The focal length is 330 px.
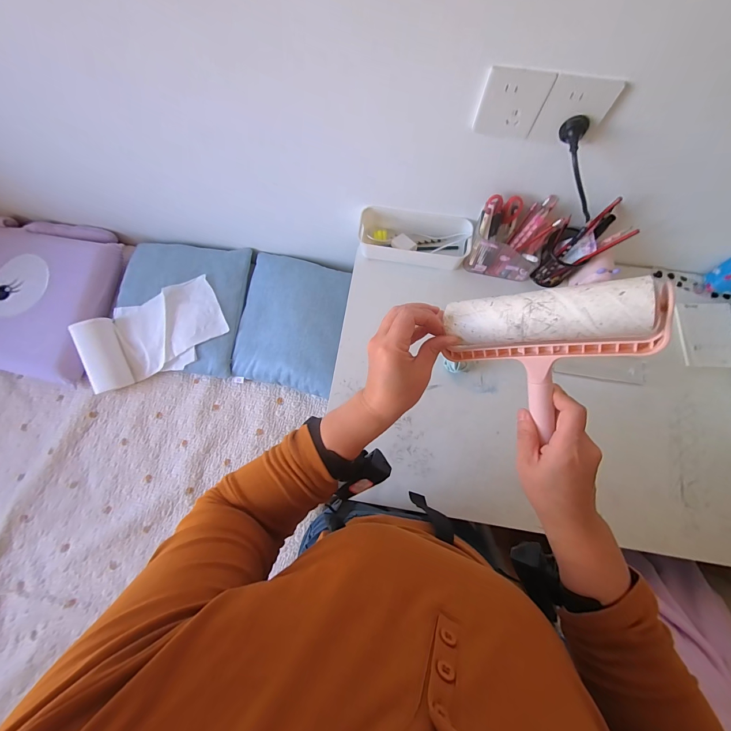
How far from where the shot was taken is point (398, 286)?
793 mm

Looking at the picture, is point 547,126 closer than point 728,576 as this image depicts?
Yes

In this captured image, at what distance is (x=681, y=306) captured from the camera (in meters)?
0.715

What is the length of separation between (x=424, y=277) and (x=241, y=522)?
25.31 inches

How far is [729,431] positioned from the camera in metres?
0.659

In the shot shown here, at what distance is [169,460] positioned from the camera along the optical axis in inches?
34.76

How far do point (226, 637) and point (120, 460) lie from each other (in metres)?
0.927

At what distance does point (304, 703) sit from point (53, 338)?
1.331 m

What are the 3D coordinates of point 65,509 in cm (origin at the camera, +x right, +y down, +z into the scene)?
(-81.2, 38.9, 88.0)

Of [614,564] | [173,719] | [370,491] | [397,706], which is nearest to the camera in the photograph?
[173,719]

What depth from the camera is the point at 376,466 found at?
367 millimetres

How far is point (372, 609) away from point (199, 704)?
109 millimetres

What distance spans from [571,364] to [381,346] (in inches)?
24.99

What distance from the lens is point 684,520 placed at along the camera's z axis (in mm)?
625

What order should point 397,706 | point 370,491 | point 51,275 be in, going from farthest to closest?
point 51,275, point 370,491, point 397,706

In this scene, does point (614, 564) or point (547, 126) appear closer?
point (614, 564)

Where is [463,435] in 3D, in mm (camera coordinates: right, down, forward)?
(200, 143, 664)

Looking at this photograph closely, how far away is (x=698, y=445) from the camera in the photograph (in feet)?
2.151

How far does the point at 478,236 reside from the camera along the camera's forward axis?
659 millimetres

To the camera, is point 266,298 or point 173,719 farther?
point 266,298

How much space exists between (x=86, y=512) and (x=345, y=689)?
102.4 centimetres

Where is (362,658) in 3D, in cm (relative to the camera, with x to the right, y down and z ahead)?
(-0.2, 17.6, 19.6)

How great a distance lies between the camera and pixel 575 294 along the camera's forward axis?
0.267 m
